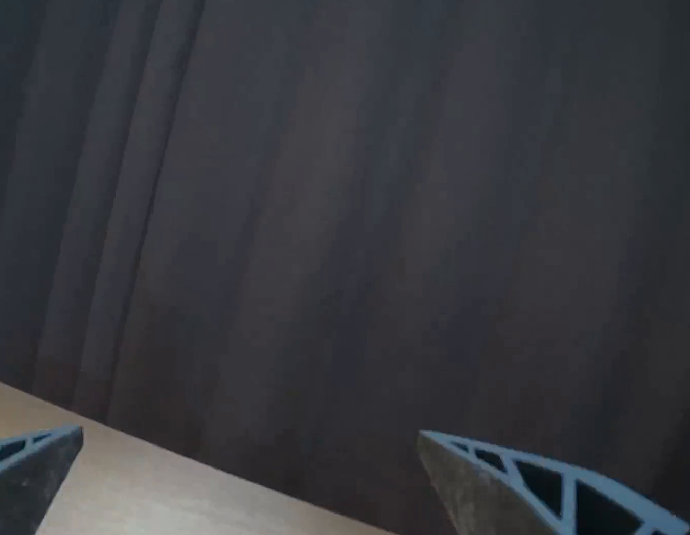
(1) Please determine how far apart point x=630, y=241 and point x=632, y=4 are. In cm, please. Number only.
Solution: 41.4
(2) please estimate depth for point x=51, y=389
In cm, please. Number only.
Solution: 94.6
(3) From point x=74, y=258, how far is point x=226, y=212? In cm, please. Number only.
Solution: 33.1
(4) What's the z-distance of point x=632, y=4 from the camera? In cm, please. Number only.
Solution: 85.7
(5) From the viewpoint of this shot, is point x=629, y=67 under 40 centimetres away?
Solution: No
